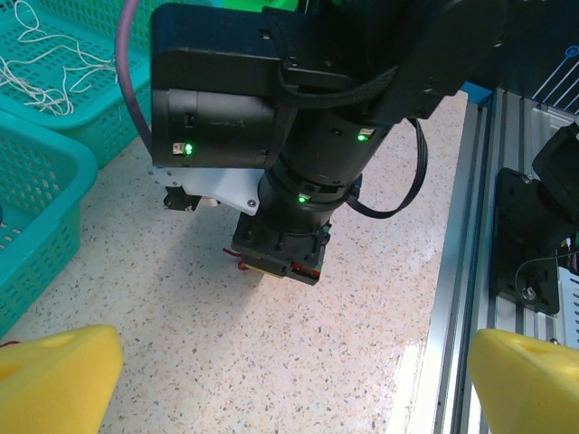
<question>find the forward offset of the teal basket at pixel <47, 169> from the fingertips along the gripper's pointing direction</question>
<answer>19.4 cm</answer>
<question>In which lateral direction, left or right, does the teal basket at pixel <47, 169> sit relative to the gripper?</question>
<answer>left</answer>
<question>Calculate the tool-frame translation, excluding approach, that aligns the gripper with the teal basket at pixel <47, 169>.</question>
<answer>19.8 cm to the left and 2.0 cm down</answer>
